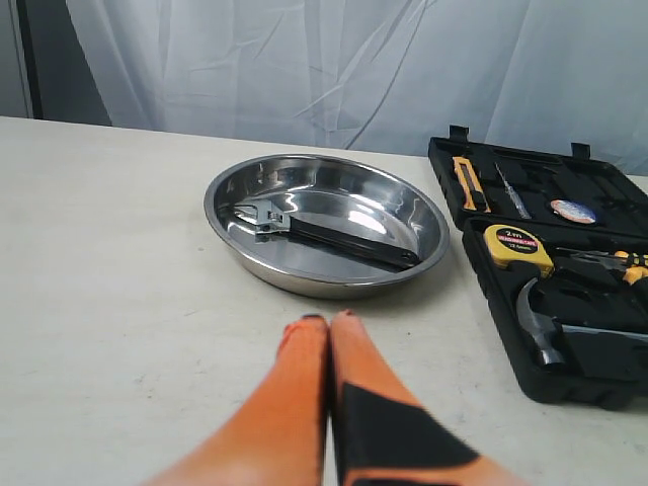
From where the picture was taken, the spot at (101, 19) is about 695 mm away.
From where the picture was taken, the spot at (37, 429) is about 286 mm away.
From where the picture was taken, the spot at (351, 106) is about 764 mm away.
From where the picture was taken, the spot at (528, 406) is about 359 mm away.
